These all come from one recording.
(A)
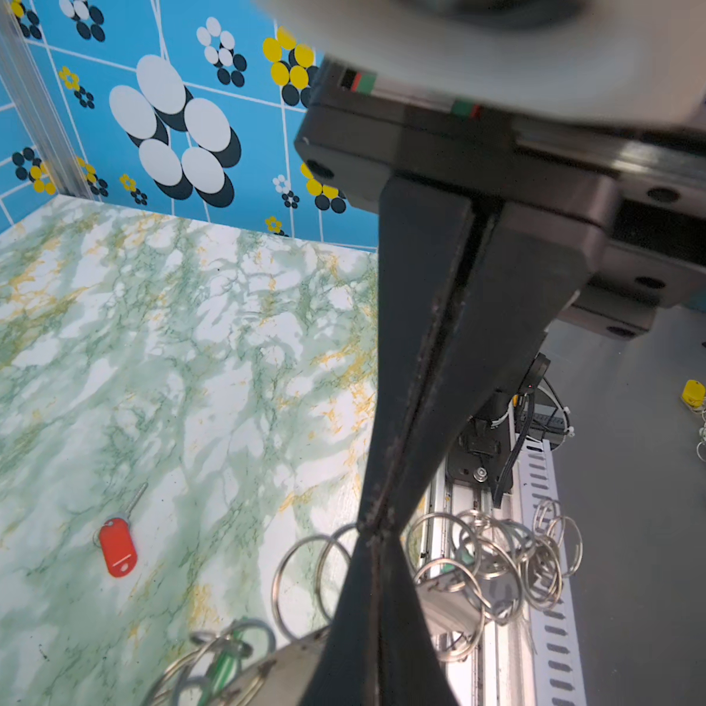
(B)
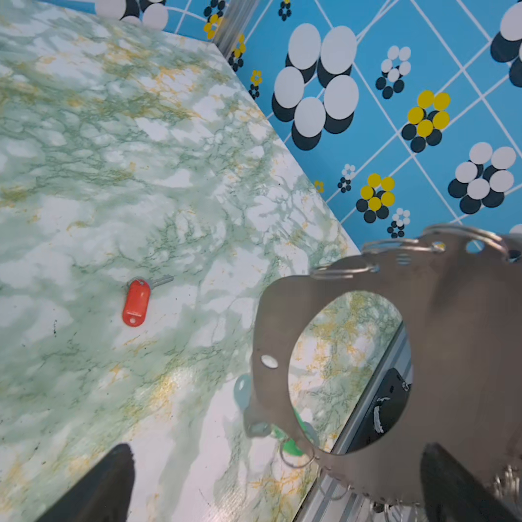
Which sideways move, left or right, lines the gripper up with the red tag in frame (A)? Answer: left
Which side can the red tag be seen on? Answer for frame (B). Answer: left
